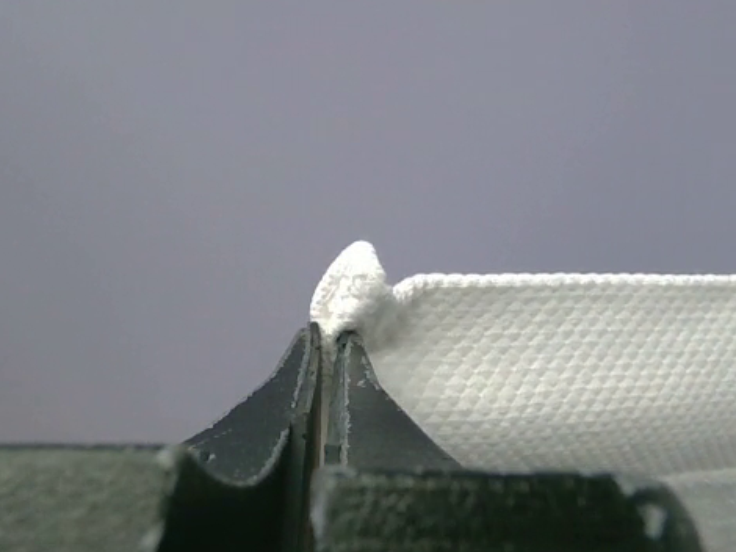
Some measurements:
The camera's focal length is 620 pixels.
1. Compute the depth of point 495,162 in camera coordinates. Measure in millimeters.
594 millimeters
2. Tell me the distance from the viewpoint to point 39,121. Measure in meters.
0.47 meters
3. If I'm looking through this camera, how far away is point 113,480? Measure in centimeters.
3 centimeters
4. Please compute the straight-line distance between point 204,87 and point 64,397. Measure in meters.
0.34 meters
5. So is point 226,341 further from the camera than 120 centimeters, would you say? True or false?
false
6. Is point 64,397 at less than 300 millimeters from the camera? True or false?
false
